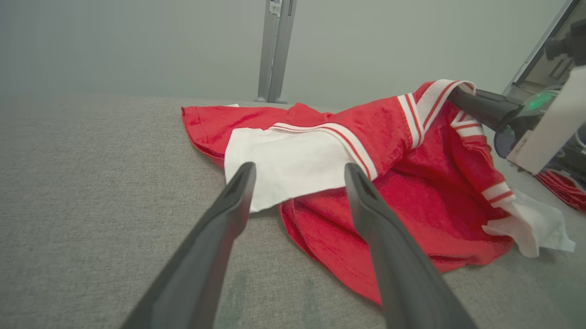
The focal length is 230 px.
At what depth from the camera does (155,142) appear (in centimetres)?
23.7

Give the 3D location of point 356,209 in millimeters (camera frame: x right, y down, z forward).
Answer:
(25, 20, 87)

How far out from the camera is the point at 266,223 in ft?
0.61

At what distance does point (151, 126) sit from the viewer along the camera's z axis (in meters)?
0.26

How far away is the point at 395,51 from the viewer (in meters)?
0.71

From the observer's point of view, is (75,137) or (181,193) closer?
(181,193)

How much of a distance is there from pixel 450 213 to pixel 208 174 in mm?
248

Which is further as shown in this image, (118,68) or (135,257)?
(118,68)

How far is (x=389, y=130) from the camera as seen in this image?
0.22 metres

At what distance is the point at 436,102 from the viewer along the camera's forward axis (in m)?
0.22

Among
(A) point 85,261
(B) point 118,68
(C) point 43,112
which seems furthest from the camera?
(B) point 118,68

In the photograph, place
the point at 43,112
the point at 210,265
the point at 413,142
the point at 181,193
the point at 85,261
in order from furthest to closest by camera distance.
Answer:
1. the point at 43,112
2. the point at 413,142
3. the point at 181,193
4. the point at 85,261
5. the point at 210,265

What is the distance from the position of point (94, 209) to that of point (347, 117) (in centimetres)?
23.1

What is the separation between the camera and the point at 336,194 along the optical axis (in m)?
0.21

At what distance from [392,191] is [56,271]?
0.29 meters

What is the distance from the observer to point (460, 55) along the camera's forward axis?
77.3 cm

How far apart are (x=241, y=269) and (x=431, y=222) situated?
0.19m

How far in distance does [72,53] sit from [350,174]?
71.2 centimetres

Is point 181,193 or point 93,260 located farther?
point 181,193

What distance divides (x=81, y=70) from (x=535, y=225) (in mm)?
834

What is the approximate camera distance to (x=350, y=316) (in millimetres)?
147

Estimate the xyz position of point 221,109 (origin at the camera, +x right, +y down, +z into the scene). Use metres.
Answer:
(-0.097, -0.066, 0.305)

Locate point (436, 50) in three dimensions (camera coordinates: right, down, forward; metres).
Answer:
(0.488, -0.363, 0.739)
